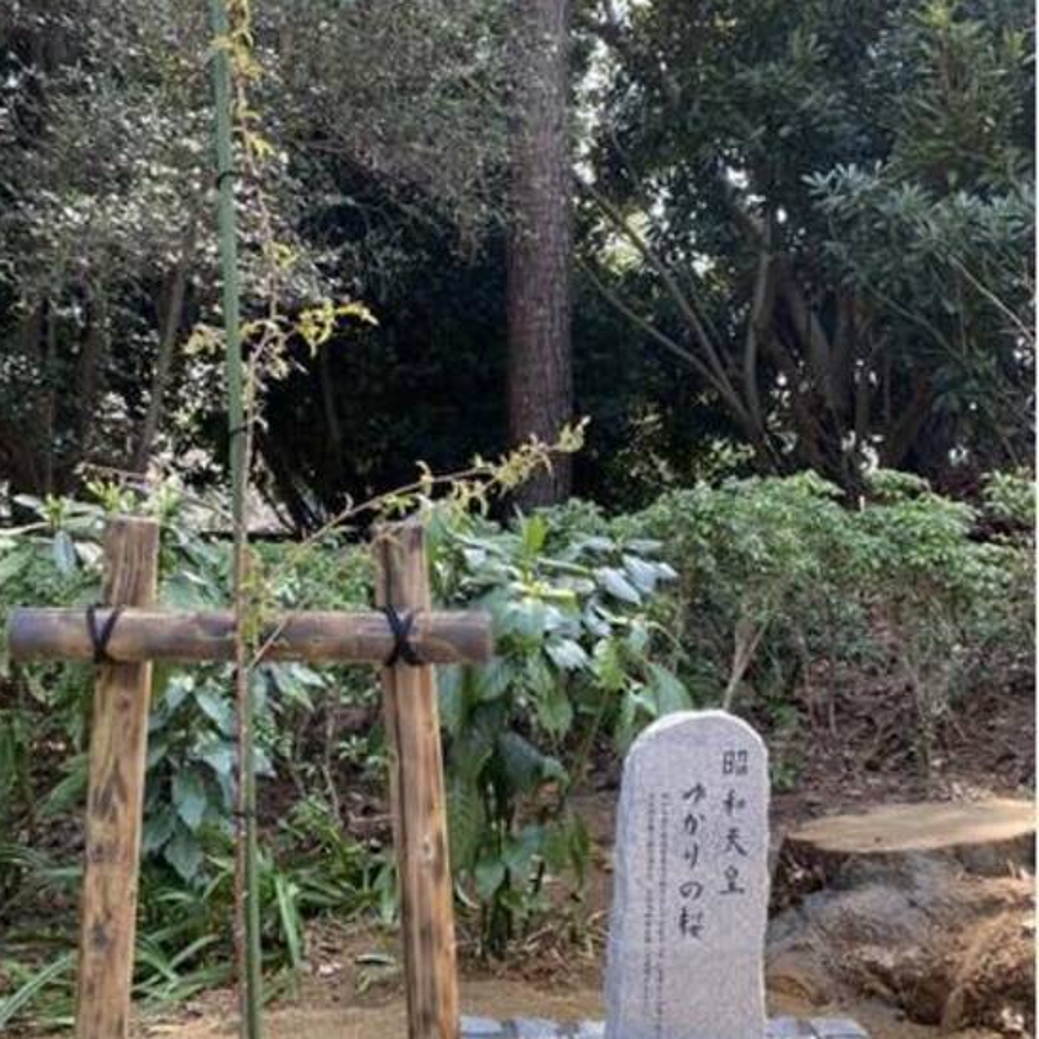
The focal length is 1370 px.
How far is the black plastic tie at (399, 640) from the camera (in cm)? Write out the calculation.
Edges: (389, 606), (395, 666)
Actual span ≈ 8.2 cm
Apparent span = √((395 - 389)² + (666 - 606)²) = 60 px
Depth = focal length × actual span / apparent span = 1370 × 8.2 / 60 = 187.2 cm
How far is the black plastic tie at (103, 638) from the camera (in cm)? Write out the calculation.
Edges: (104, 604), (96, 666)
Actual span ≈ 8.1 cm
Apparent span = √((104 - 96)² + (666 - 604)²) = 63 px
Depth = focal length × actual span / apparent span = 1370 × 8.1 / 63 = 176.1 cm
